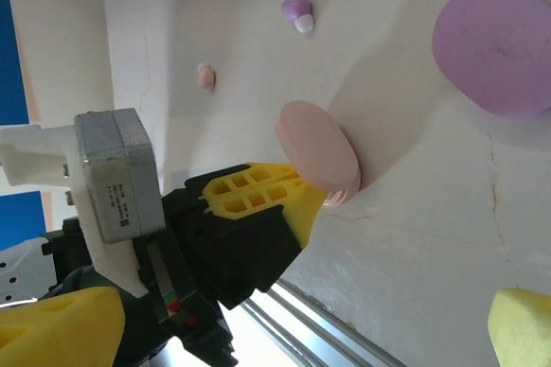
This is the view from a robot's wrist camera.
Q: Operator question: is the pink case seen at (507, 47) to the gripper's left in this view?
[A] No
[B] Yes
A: [A] No
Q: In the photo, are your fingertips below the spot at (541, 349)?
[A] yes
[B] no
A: [B] no
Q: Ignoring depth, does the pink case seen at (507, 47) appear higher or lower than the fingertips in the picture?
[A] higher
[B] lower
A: [A] higher
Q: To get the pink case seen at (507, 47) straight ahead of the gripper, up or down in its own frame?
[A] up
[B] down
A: [A] up
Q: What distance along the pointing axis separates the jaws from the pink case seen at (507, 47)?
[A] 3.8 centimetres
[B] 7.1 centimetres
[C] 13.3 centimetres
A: [B] 7.1 centimetres
